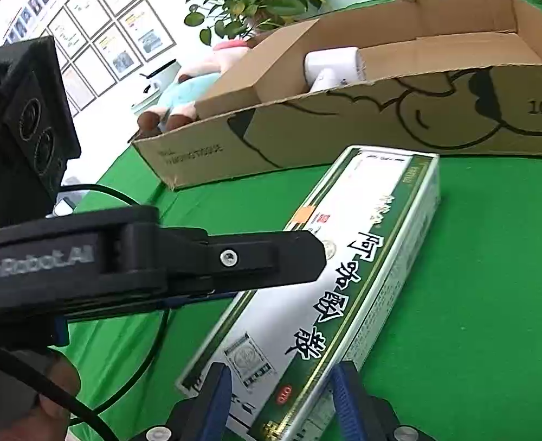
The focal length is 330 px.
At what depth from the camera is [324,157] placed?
0.934 feet

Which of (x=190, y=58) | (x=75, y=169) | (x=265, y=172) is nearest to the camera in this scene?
(x=265, y=172)

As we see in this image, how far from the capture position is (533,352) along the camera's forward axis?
0.12 m

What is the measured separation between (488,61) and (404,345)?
0.39 m

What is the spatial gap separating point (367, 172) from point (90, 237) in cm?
16.1

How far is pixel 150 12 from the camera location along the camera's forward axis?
136.9 centimetres

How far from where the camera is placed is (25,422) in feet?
0.27

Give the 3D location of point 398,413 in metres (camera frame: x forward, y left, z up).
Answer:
(0.128, -0.060, -0.087)

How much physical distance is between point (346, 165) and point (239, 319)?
11.5cm

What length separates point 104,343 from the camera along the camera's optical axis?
0.829ft

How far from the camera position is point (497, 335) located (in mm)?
131

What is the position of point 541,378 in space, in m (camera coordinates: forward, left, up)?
(0.104, -0.128, -0.066)

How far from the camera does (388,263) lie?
0.15 m

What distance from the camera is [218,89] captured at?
0.956 ft

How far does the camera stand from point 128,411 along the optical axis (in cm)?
19.1

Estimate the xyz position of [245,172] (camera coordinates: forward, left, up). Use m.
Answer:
(0.330, 0.026, 0.048)

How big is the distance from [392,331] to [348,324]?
1.68 inches

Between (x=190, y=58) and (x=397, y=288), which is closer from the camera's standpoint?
(x=397, y=288)

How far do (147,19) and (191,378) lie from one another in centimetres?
179.4

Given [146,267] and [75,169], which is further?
[75,169]

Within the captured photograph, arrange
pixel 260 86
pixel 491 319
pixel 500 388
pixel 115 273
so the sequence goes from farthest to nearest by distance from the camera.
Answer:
pixel 260 86, pixel 491 319, pixel 500 388, pixel 115 273

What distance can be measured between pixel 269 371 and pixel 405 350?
0.235 feet

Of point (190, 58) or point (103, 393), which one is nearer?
point (103, 393)
